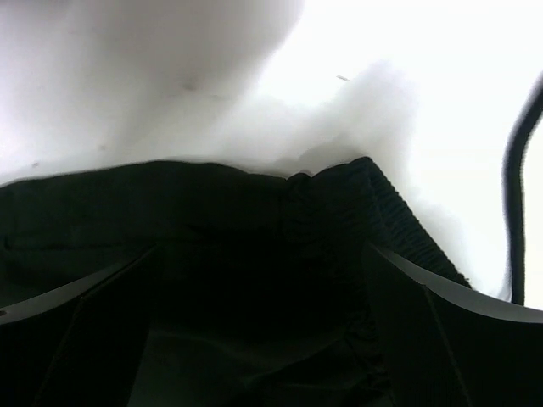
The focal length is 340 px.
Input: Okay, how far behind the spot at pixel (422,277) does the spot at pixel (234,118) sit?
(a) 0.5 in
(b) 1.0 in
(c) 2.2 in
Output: c
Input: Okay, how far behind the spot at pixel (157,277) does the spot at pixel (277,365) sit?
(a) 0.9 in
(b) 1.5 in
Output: b
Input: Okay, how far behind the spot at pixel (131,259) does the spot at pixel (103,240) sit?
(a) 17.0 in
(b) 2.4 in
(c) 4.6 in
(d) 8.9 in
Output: b
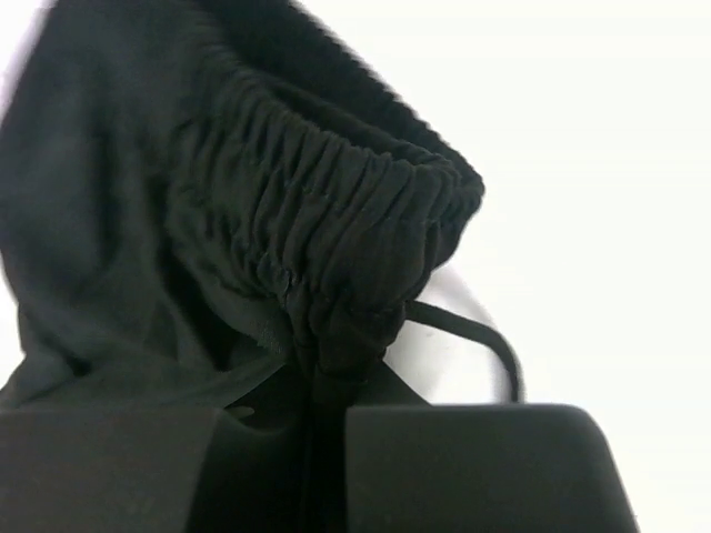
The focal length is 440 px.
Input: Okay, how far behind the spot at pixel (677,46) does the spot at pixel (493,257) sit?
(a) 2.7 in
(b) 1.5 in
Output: b
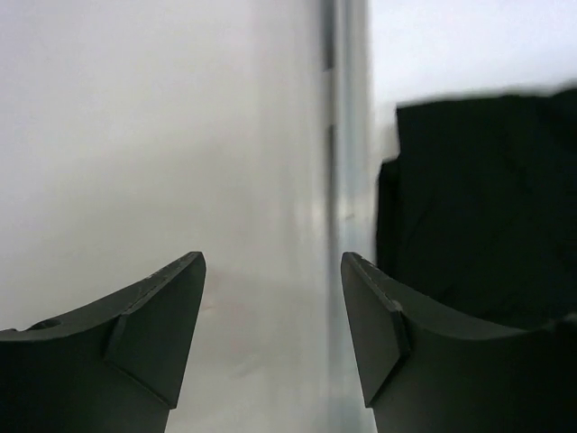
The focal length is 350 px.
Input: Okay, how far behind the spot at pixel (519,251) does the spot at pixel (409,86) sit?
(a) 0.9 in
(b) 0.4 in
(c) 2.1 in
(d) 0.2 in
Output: c
